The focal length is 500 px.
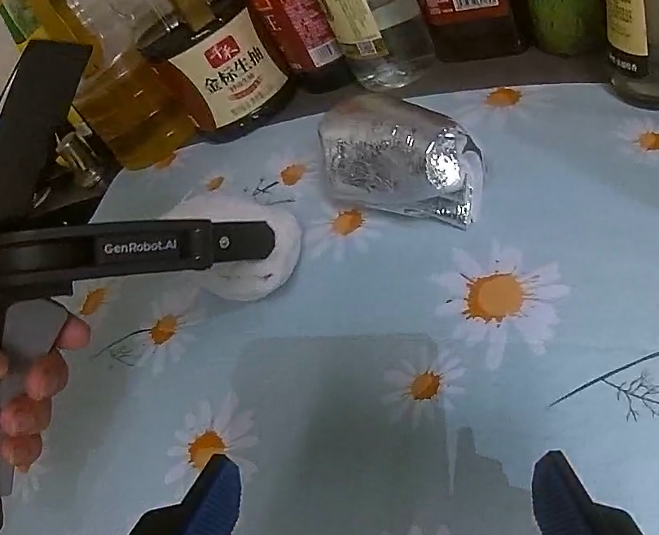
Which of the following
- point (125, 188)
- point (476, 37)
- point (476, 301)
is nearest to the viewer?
point (476, 301)

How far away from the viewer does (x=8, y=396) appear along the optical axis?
0.176 m

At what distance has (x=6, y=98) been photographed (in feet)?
0.498

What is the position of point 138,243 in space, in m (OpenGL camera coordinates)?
(-0.070, 0.010, -0.173)

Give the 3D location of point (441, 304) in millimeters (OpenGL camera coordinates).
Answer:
(52, -17, -226)

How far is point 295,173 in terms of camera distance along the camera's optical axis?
0.340m

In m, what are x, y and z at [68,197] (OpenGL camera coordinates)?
(-0.309, 0.091, -0.533)

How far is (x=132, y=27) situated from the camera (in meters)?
0.381

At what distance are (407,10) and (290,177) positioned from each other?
14.5 centimetres

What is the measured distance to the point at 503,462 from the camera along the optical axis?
17.1 cm

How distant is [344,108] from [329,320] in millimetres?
113

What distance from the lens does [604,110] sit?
25.7cm

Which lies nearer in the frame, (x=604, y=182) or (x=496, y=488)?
(x=496, y=488)

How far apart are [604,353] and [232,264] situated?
0.176 m

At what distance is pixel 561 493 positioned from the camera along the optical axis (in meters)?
0.088

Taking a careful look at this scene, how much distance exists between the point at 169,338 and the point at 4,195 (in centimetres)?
16.1

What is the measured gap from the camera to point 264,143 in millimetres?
385

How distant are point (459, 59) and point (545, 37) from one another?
67 mm

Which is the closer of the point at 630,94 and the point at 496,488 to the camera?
the point at 496,488

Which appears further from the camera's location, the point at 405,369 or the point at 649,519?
the point at 405,369

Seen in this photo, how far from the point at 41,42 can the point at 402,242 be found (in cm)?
19.8

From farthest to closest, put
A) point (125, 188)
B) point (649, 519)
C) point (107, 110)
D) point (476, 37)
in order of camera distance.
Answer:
1. point (125, 188)
2. point (107, 110)
3. point (476, 37)
4. point (649, 519)

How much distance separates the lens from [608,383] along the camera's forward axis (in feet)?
0.557
